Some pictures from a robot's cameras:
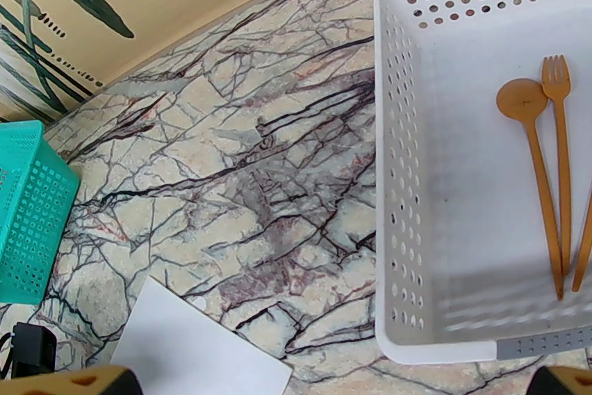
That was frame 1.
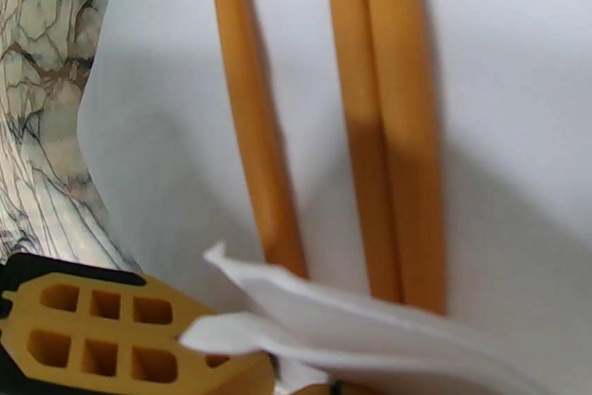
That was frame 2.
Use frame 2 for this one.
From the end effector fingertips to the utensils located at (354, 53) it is 6.4 cm.
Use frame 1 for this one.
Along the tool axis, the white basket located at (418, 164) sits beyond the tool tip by 24.0 cm.
